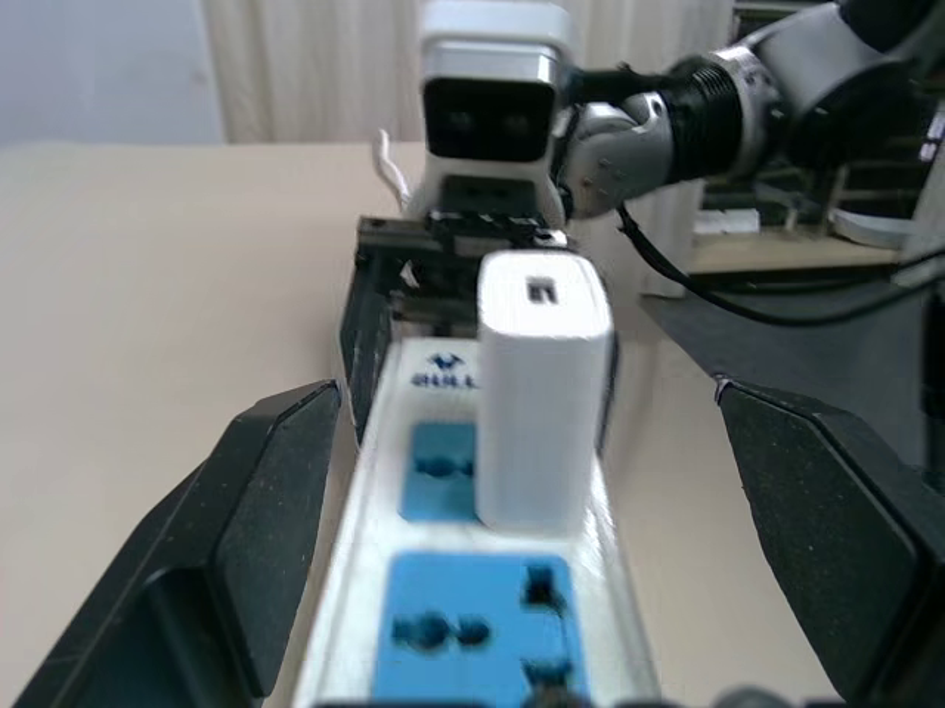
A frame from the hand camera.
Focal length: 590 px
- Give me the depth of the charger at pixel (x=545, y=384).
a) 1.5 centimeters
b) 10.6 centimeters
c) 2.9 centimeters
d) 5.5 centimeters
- b) 10.6 centimeters
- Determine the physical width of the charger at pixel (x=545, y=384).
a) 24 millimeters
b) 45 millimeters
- a) 24 millimeters
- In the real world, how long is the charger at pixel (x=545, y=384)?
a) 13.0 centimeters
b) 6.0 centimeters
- b) 6.0 centimeters
